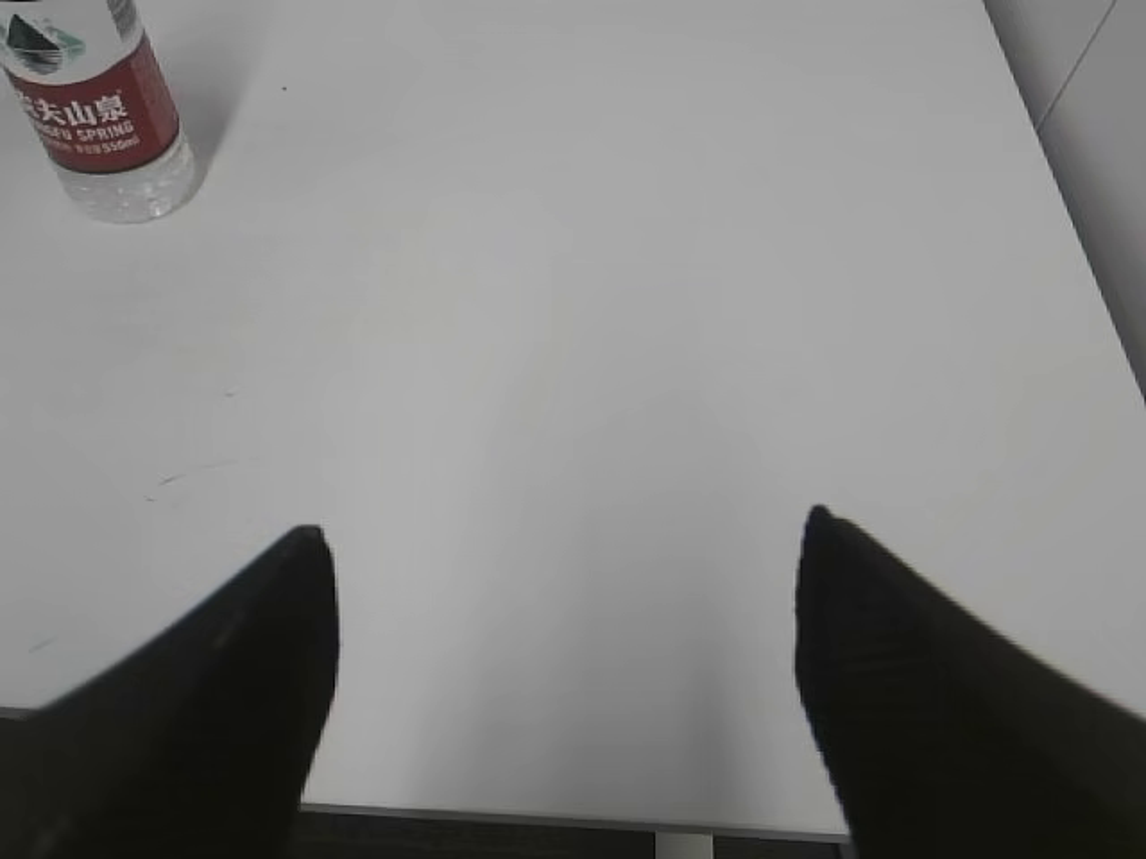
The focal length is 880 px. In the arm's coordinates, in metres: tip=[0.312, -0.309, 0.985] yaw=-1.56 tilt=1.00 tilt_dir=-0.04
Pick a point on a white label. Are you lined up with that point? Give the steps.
White label: at (58, 43)
Where the gripper would land if it went straight down: (506, 805)
Gap right in the picture ~ -0.180 m
Gap up in the picture ~ 0.253 m
Picture right, in the arm's axes = (cos(yaw), sin(yaw)) = (cos(-1.56), sin(-1.56)) = (0.011, -1.000)
Picture up, in the arm's axes = (-sin(yaw), cos(yaw)) = (1.000, 0.011)
Move = gap right * picture right + gap up * picture up = -0.180 * (0.011, -1.000) + 0.253 * (1.000, 0.011) = (0.251, 0.183) m
New position = tip + move = (0.312, -0.309) + (0.251, 0.183) = (0.563, -0.126) m
Distance to move = sqrt(0.251**2 + 0.183**2) = 0.311 m
Lined up (within 0.02 m)? 0.311 >= 0.02, so no
